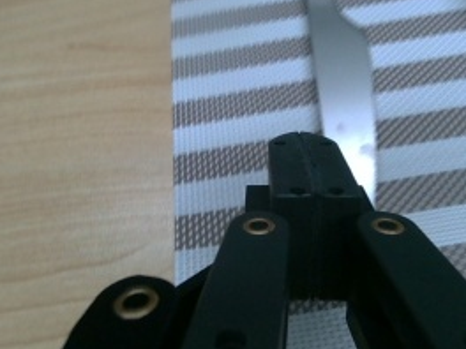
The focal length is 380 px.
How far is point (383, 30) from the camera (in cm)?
15.3
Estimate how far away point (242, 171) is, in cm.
13.0
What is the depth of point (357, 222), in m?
0.074
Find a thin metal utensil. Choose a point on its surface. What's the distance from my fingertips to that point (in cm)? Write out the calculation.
Where the fingertips would meet: pixel (294, 170), depth ≈ 11.4 cm
Thin metal utensil: pixel (343, 69), depth ≈ 14.4 cm
Ahead = object depth - fingertip depth = 14.4 - 11.4 = 3.0 cm
Right of the fingertips ≈ 2.1 cm
Down from the fingertips ≈ -3.6 cm
Total distance = √(ahead² + right² + down²) = √(3.0² + 2.1² + (-3.6)²) = 5.1 cm
